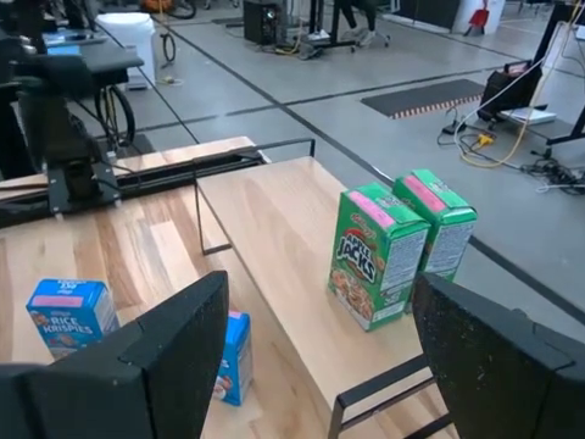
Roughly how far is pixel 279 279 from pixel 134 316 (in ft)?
0.863

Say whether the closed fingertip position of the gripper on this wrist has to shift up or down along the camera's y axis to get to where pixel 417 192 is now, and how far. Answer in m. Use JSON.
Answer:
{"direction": "up", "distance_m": 0.044}

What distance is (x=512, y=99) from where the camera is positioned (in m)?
3.065

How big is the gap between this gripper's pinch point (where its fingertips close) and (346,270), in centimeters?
28.3

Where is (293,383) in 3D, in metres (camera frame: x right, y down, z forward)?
(0.001, 0.204, 0.489)

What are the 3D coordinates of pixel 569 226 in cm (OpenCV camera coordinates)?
(154.6, 3.8, 220.8)

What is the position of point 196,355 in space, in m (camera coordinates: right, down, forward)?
(-0.020, 0.028, 0.081)

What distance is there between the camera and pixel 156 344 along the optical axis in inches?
2.56

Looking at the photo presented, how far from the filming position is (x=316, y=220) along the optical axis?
20.58 inches

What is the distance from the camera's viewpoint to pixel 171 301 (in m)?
0.085

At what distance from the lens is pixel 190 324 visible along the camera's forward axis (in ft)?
0.250

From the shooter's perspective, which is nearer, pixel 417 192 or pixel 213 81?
pixel 417 192

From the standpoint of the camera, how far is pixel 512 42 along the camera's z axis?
5.455 meters

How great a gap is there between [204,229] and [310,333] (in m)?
0.402

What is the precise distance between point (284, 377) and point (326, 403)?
0.179 meters

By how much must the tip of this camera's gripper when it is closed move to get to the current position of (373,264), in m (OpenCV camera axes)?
(0.061, 0.019, 0.233)

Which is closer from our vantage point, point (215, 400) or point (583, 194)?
point (215, 400)

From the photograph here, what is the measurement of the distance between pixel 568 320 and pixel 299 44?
13.509 ft

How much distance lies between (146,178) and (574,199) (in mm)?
2599

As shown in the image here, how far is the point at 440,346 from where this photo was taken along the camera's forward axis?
3.57 inches

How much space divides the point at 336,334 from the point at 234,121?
2998 mm

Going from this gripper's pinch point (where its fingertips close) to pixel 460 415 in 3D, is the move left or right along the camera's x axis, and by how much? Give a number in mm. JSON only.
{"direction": "right", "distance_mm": 26}

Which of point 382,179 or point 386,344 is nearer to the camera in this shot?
point 386,344

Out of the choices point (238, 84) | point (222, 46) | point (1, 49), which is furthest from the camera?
point (222, 46)

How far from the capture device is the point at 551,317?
5.508 ft

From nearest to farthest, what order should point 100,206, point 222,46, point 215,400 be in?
point 215,400
point 100,206
point 222,46

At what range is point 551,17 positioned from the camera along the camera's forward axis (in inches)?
108.70
